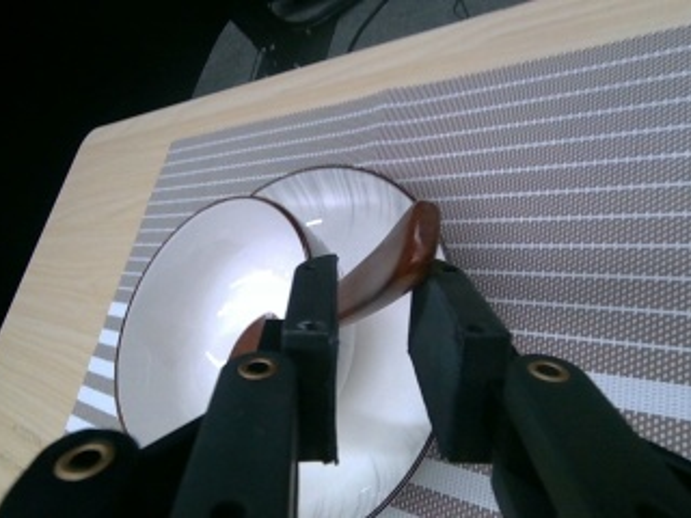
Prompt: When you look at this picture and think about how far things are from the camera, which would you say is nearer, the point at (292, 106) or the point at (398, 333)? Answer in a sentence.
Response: The point at (398, 333) is nearer.

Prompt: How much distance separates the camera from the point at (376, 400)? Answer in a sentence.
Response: The depth is 209 millimeters.

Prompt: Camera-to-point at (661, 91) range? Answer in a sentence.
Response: The depth is 199 millimeters.

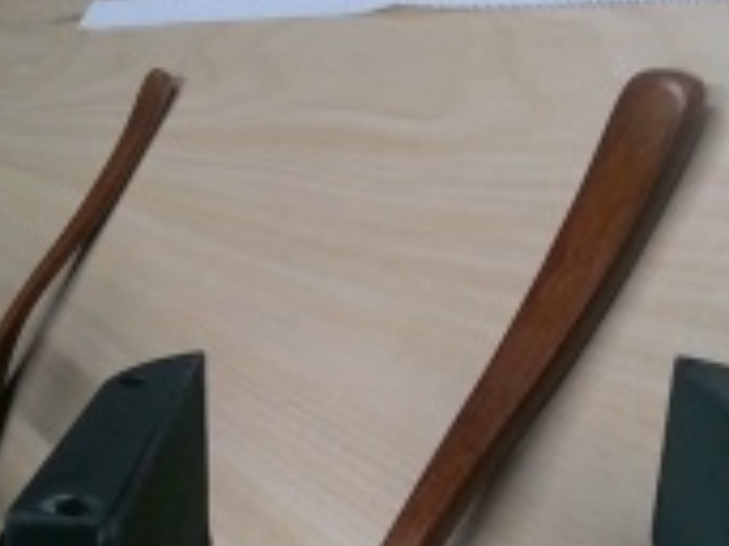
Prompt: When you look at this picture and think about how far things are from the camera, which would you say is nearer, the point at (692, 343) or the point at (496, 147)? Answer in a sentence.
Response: The point at (692, 343) is nearer.

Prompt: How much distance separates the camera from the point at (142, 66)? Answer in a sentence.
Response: The depth is 348 millimeters.

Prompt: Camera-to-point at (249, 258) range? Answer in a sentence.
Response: The depth is 240 millimeters.

